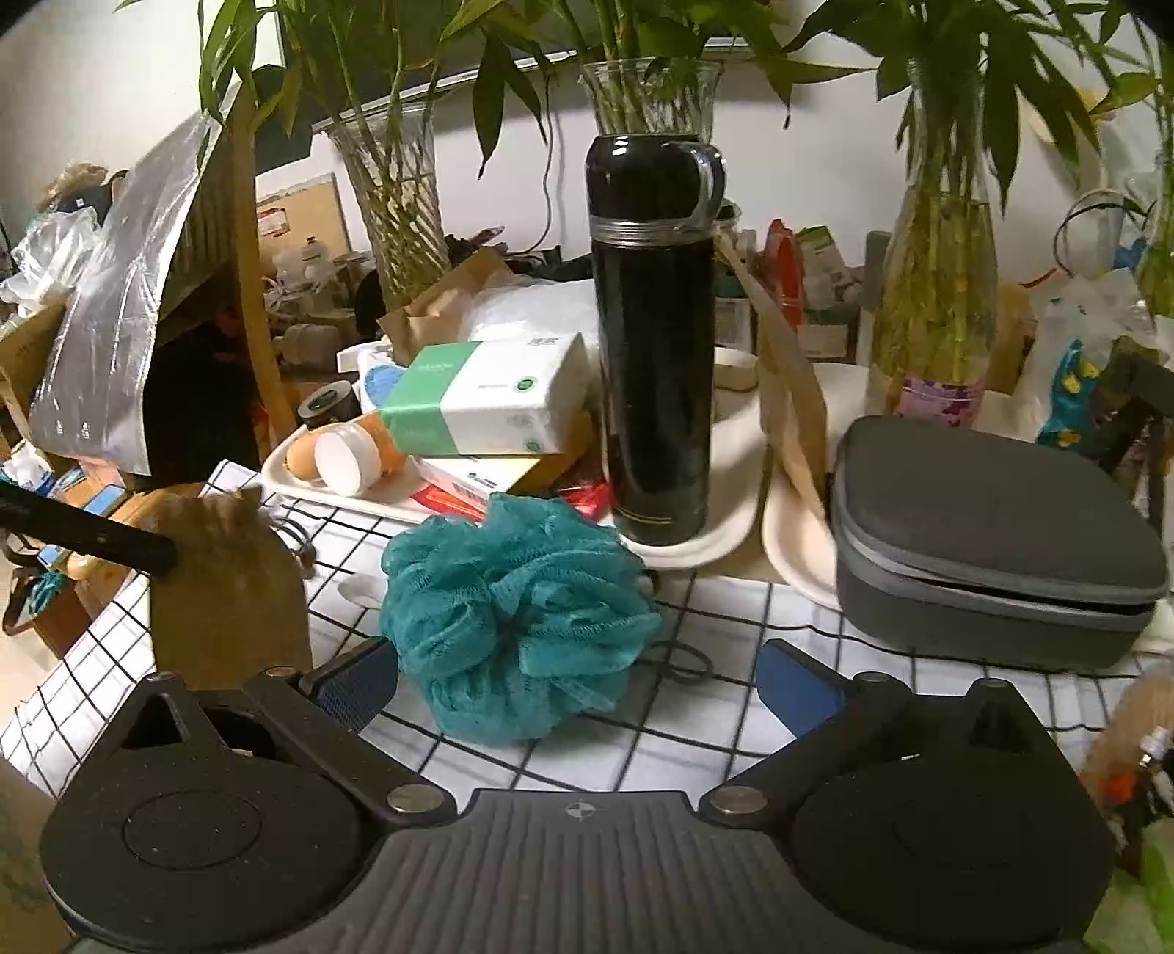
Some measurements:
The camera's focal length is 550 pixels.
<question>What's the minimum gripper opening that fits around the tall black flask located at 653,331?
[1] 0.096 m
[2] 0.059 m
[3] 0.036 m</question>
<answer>[2]</answer>
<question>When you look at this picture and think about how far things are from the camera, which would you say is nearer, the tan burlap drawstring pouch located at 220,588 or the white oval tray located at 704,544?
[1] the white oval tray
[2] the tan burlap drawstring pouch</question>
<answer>[2]</answer>
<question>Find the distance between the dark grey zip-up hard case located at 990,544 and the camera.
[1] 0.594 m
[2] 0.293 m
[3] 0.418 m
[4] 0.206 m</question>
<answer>[4]</answer>
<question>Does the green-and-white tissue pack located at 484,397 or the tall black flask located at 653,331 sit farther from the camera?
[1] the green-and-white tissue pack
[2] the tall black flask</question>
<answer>[1]</answer>
